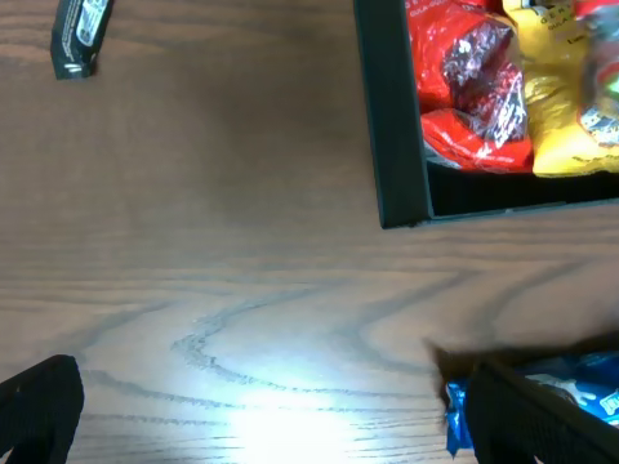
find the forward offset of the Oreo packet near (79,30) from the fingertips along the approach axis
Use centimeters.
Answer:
About 24.1 cm.
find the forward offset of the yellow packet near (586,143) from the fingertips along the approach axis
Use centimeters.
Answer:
About 17.0 cm.
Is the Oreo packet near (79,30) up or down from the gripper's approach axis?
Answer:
Up.
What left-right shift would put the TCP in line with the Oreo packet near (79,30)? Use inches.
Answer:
Left by 5.1 in.
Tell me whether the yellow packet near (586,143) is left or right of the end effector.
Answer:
Right.
